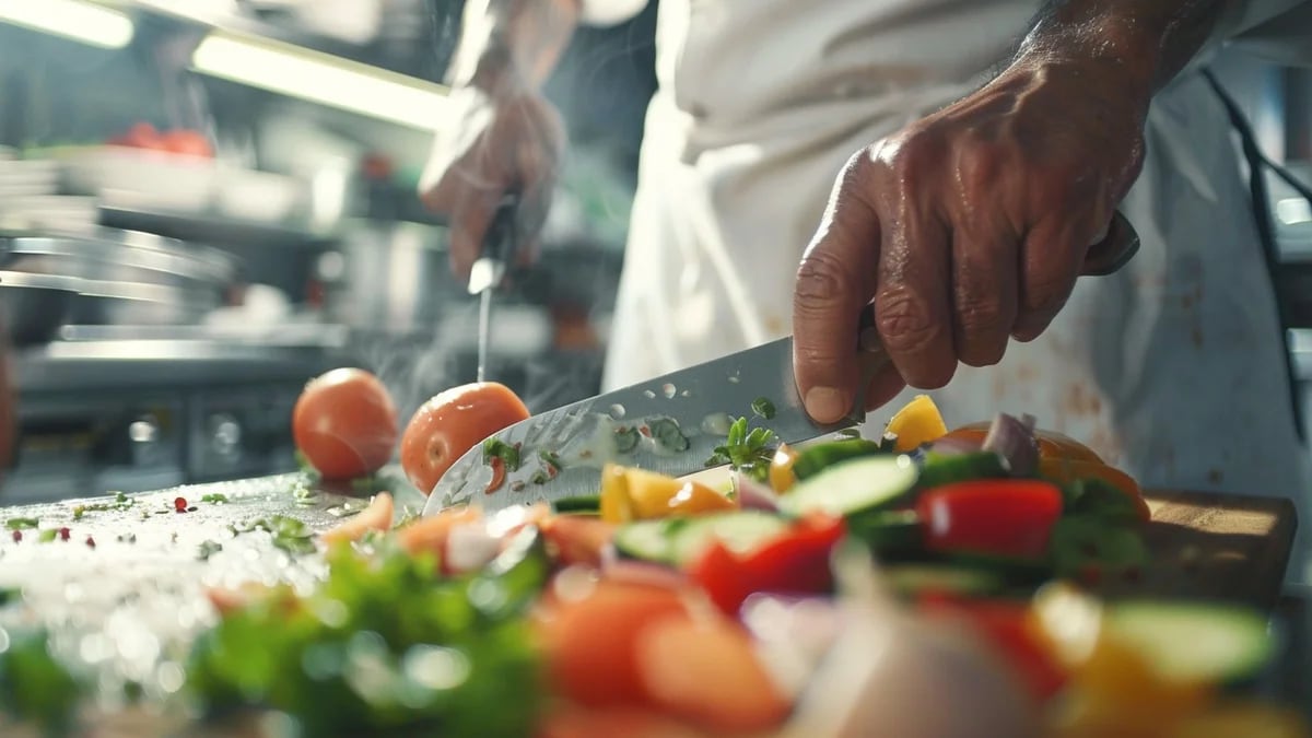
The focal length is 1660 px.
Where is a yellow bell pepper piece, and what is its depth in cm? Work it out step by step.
Pixel: (654, 495)
Edges: (601, 493), (733, 502)
Span in the image = √((733 − 601)² + (502 − 493)²) = 132 px
Actual span ≈ 5.0 cm
Distance = focal length × actual span / span in the image = 1660 × 5.0 / 132 = 62.9 cm
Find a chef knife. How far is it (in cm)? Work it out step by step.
Pixel: (670, 418)
Edges: (424, 507), (1137, 244)
Span in the image = √((1137 − 424)² + (507 − 244)²) = 760 px
Actual span ≈ 34.6 cm
Distance = focal length × actual span / span in the image = 1660 × 34.6 / 760 = 75.6 cm
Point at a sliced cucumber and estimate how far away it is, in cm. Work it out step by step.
Pixel: (695, 535)
Edges: (616, 546), (787, 524)
Span in the image = √((787 − 616)² + (546 − 524)²) = 172 px
Actual span ≈ 5.8 cm
Distance = focal length × actual span / span in the image = 1660 × 5.8 / 172 = 56.0 cm
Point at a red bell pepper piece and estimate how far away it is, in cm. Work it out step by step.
Pixel: (770, 565)
Edges: (701, 586), (841, 539)
Span in the image = √((841 − 701)² + (586 − 539)²) = 148 px
Actual span ≈ 4.6 cm
Distance = focal length × actual span / span in the image = 1660 × 4.6 / 148 = 51.6 cm
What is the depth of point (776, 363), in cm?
74.2
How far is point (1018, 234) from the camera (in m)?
0.689
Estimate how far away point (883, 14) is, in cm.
91.8
